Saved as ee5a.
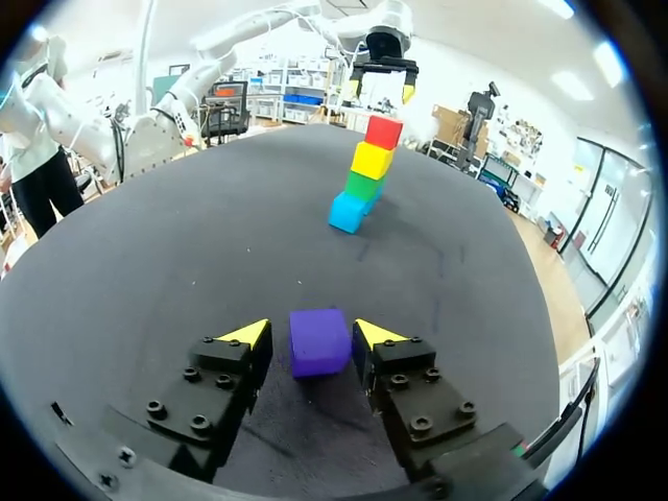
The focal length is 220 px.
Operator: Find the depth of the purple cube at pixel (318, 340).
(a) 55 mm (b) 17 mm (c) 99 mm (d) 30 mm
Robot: c
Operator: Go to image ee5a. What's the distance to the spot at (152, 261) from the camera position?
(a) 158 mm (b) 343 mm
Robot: a
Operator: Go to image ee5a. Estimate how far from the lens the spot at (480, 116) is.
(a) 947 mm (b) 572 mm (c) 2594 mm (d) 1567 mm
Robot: d
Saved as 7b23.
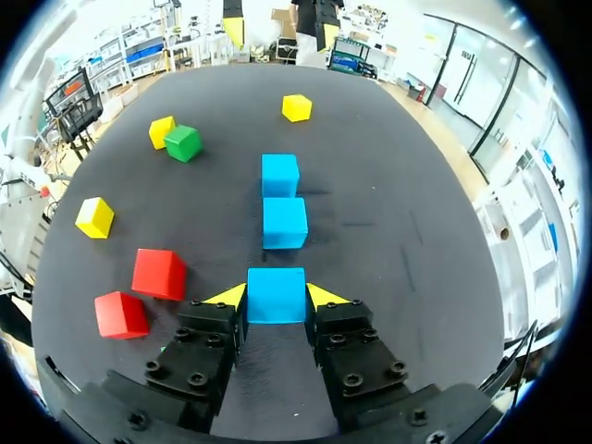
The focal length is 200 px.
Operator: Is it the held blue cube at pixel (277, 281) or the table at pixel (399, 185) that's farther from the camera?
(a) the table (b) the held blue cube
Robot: a
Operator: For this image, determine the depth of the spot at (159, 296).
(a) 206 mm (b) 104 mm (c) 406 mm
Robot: b
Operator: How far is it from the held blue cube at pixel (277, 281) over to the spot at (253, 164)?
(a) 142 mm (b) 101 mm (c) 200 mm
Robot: a
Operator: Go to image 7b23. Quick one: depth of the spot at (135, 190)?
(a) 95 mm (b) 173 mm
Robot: b
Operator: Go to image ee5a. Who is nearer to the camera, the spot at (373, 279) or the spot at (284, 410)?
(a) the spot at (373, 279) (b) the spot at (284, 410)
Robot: b
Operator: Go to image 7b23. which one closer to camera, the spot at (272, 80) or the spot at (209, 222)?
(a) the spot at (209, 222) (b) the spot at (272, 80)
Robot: a
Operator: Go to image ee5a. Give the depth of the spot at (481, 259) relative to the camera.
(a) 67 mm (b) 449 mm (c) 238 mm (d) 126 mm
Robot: c
